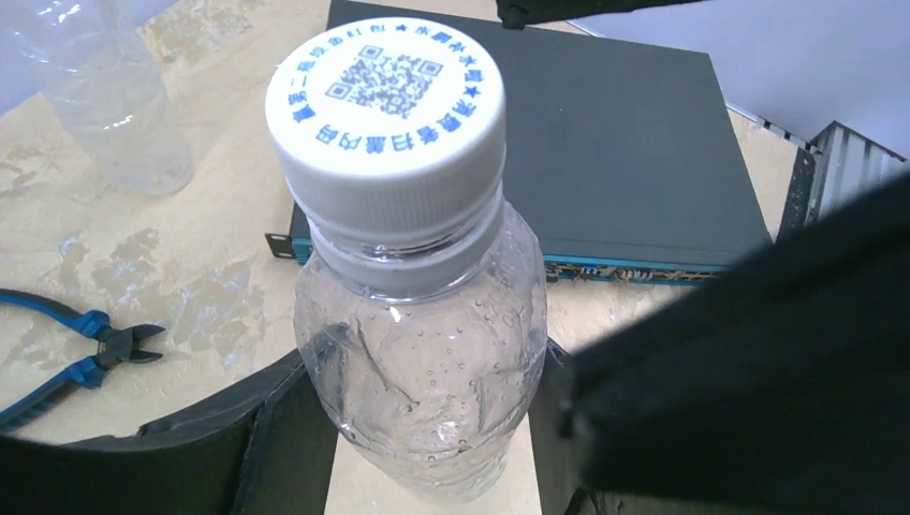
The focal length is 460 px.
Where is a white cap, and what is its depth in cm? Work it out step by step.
Location: (386, 96)
Opposite edges: (270, 132), (504, 132)
Apparent span = 504 - 270 = 234 px
Physical span ≈ 2.8 cm
Depth = focal length * physical span / apparent span = 460 * 2.8 / 234 = 5.5 cm
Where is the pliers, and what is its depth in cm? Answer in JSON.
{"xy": [84, 374], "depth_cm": 31.8}
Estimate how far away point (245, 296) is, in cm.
38.0
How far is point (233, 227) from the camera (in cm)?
40.5
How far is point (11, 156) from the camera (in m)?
0.40
